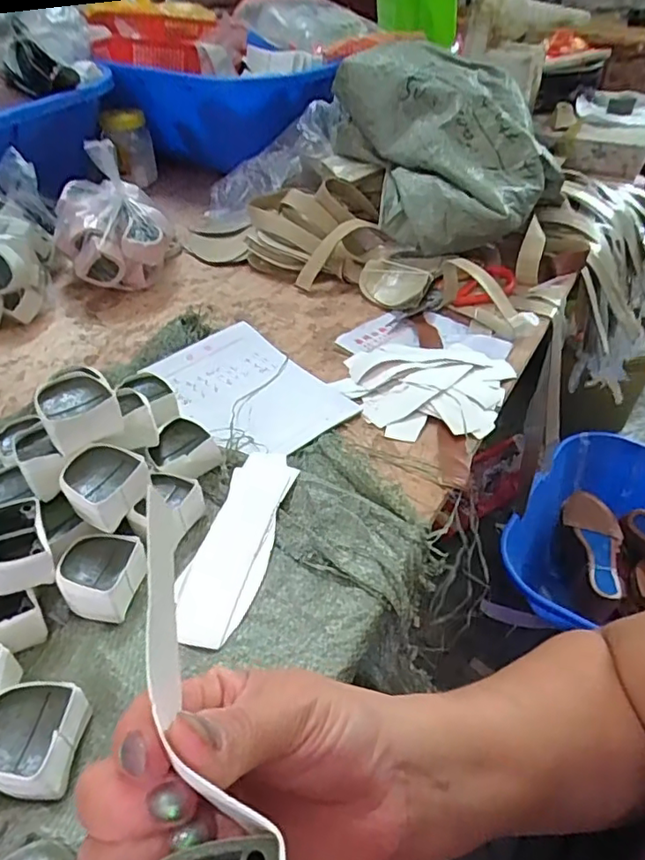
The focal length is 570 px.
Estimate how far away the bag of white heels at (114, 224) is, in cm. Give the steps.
Opposite edges: (86, 142), (145, 288)
Physical size: about 18.6 cm
Size in pixels = sqrt((145 - 86)^2 + (288 - 142)^2) = 157 px
Depth = focal length * physical size / size in pixels = 570 * 18.6 / 157 = 67.5 cm
